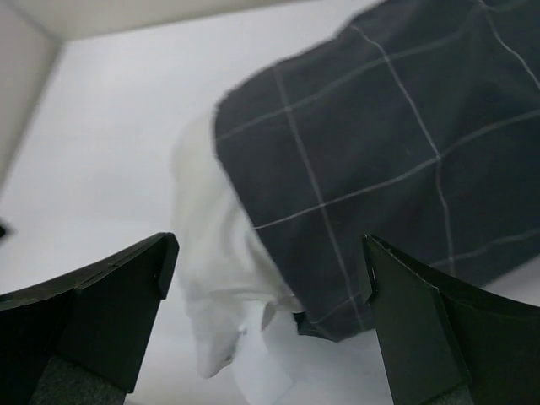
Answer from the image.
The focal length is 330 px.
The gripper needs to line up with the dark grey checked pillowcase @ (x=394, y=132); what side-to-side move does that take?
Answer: 9.1cm right.
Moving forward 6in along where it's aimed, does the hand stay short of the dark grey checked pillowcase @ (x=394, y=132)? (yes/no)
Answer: No.
